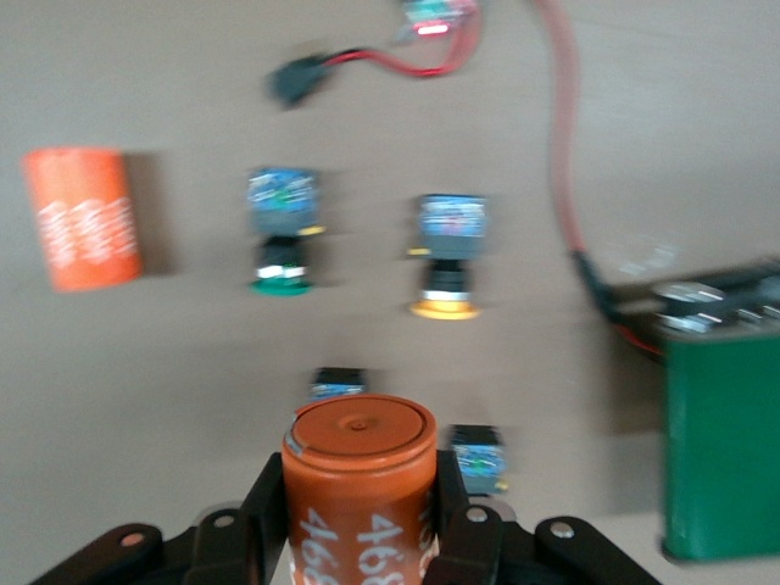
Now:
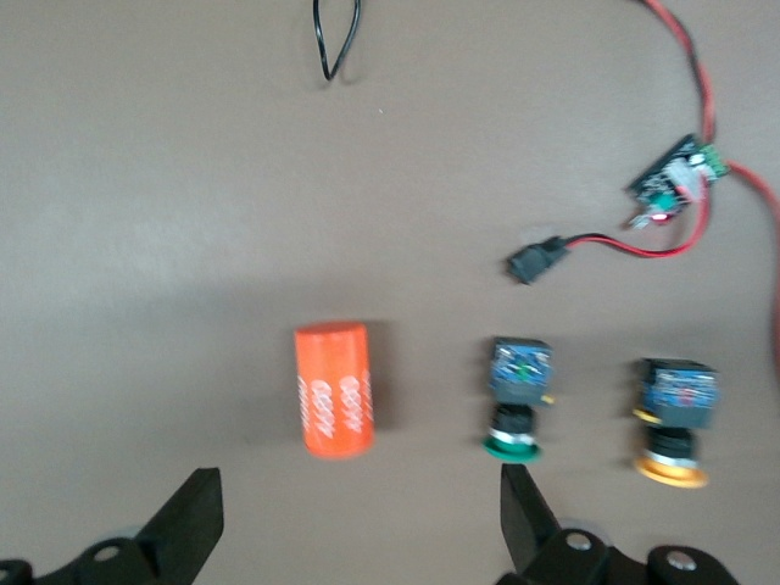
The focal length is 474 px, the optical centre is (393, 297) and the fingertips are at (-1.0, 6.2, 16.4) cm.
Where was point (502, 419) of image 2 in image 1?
[268, 255]
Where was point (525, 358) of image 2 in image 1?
[286, 183]
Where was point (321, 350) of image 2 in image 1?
[54, 171]
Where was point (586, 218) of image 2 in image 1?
[356, 33]
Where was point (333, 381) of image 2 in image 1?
[69, 205]
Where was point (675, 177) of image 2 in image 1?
out of view
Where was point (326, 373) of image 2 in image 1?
[61, 197]
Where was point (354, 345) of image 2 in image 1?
[96, 168]
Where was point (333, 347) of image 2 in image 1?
[69, 168]
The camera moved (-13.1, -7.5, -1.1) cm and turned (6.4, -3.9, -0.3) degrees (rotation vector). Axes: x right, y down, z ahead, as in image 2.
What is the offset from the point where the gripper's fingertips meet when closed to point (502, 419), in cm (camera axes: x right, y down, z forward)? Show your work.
In image 1: (268, 255)
Lens distortion: small
Corrected for the turn = (268, 255) rotated by (-6.4, 3.9, 0.3) degrees = (302, 308)
Parallax in x = 302 − 502 = -200 px
Pixels from centre = 302 − 393 = -91 px
Depth = (focal length × move right − pixels from centre × move ahead) ÷ parallax = (474 × (-13.1) − (-91) × (-1.1)) ÷ (-200) = (-6209.4 − 100.1) ÷ (-200) = -6309.5 ÷ (-200) = 31.5 cm
Right of the camera = (x − centre x) × depth ÷ focal length = (502 − 393) × 31.5 ÷ 474 = 7.2 cm
Down from the camera = (y − centre y) × depth ÷ focal length = (419 − 297) × 31.5 ÷ 474 = 8.1 cm
Offset = (right, down, depth) − fingertips = (7.2, 8.1, 31.5) − (-1.0, 6.2, 16.4) = (8.2, 1.9, 15.1) cm
Between the fingers? no
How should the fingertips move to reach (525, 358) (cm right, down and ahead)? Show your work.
In image 1: (286, 183)
Lens distortion: small
Corrected for the turn = (286, 183) rotated by (-6.4, 3.9, 0.3) degrees = (322, 238)
Parallax in x = 322 − 525 = -203 px
Pixels from centre = 322 − 393 = -71 px
Depth = (focal length × move right − pixels from centre × move ahead) ÷ parallax = (474 × (-13.1) − (-71) × (-1.1)) ÷ (-203) = (-6209.4 − 78.1) ÷ (-203) = -6287.5 ÷ (-203) = 31.0 cm
Right of the camera = (x − centre x) × depth ÷ focal length = (525 − 393) × 31.0 ÷ 474 = 8.6 cm
Down from the camera = (y − centre y) × depth ÷ focal length = (358 − 297) × 31.0 ÷ 474 = 4.0 cm
Offset = (right, down, depth) − fingertips = (8.6, 4.0, 31.0) − (-1.0, 6.2, 16.4) = (9.6, -2.2, 14.6) cm
Between the fingers? no
